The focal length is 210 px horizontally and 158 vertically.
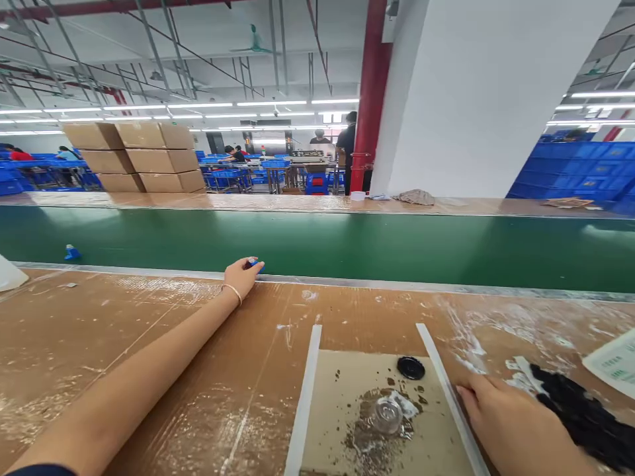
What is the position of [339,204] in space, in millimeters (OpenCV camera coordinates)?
(124, -247, 1196)

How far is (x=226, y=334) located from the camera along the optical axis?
348 mm

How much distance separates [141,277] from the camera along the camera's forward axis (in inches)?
20.33

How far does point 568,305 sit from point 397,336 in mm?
377

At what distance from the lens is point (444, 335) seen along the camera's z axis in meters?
0.344

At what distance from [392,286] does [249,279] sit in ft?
1.025

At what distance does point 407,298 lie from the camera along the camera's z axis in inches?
16.81

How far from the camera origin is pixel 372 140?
180.7 centimetres

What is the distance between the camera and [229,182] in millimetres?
4527

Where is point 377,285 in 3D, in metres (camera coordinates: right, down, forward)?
(0.137, 0.145, 0.479)

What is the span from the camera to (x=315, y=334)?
345 millimetres

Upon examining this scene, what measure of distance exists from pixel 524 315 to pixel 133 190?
8.350ft

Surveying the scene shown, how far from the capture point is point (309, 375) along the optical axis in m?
0.281

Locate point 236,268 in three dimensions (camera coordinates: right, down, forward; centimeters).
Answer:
(-16.9, 8.4, 43.8)

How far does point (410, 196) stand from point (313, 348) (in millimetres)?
1168

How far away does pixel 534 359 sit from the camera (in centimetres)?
30.8
